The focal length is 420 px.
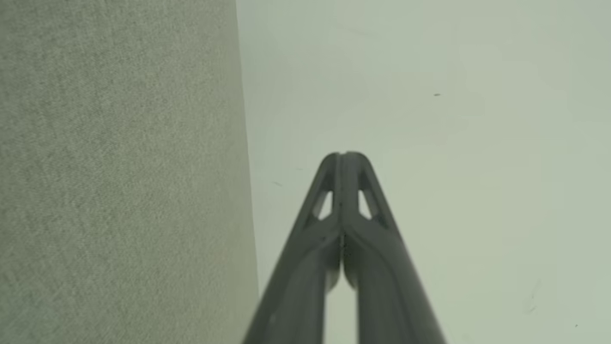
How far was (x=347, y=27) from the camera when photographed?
548 mm

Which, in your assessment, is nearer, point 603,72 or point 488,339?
point 603,72

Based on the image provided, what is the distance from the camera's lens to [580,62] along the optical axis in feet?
1.67

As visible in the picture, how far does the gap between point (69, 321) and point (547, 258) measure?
71.3 centimetres

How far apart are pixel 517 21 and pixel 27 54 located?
21.39 inches

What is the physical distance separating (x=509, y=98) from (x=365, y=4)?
9.47 inches

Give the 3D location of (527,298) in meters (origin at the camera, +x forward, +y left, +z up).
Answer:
(0.739, -0.392, -0.223)

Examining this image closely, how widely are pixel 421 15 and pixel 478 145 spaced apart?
214mm

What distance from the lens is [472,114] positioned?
1.918 ft

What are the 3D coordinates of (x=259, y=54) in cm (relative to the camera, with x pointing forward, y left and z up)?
(58.9, 6.6, 16.9)

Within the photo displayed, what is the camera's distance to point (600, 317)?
2.398ft

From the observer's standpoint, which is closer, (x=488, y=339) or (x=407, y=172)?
(x=407, y=172)

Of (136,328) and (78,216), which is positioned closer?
(78,216)

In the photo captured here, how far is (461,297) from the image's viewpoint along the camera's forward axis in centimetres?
76.4

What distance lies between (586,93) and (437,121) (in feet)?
0.66

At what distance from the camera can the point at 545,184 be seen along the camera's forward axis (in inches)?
24.15

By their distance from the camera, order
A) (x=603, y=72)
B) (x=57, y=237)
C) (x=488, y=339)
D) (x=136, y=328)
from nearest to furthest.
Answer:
(x=57, y=237) → (x=136, y=328) → (x=603, y=72) → (x=488, y=339)

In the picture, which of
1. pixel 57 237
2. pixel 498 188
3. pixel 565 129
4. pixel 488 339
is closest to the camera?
pixel 57 237

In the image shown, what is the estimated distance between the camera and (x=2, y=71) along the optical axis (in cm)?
12.3

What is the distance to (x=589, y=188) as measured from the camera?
0.60 metres

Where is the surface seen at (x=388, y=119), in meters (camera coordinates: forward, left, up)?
(0.616, -0.123, 0.079)

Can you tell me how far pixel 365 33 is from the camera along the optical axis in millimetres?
548

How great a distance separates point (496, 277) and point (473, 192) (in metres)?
0.18
